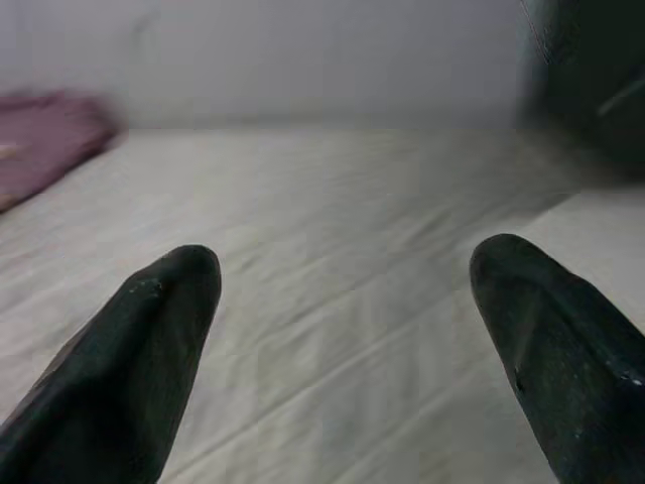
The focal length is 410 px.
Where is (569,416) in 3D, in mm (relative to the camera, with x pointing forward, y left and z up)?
(66, -39, -28)

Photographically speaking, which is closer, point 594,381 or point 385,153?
point 594,381

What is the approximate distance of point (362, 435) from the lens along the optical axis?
0.373 metres

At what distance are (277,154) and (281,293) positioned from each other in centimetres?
48.1

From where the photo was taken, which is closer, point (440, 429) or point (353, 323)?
point (440, 429)

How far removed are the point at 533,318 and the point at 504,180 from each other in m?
0.761

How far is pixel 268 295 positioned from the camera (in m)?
0.548

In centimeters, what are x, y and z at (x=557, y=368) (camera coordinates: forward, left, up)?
(6.8, -3.9, -2.1)

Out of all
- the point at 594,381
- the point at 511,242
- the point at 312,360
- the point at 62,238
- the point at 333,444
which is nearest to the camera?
the point at 594,381

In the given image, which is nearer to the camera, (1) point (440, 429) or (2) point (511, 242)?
(2) point (511, 242)

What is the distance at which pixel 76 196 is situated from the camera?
0.905 meters

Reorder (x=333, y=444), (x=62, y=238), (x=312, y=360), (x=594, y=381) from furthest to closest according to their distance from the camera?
1. (x=62, y=238)
2. (x=312, y=360)
3. (x=333, y=444)
4. (x=594, y=381)

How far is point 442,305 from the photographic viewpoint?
498 millimetres

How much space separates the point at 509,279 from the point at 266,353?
1.361 ft

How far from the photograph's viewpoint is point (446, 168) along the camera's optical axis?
808mm

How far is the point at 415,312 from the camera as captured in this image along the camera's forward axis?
1.619ft

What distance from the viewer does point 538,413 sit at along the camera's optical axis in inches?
2.94

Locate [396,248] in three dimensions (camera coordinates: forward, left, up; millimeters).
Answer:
(603, -105, -12)

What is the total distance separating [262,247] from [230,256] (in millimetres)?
52

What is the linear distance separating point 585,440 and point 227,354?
1.470 feet

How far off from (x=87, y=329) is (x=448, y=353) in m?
0.425

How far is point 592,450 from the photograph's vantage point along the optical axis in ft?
0.203

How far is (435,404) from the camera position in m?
0.391
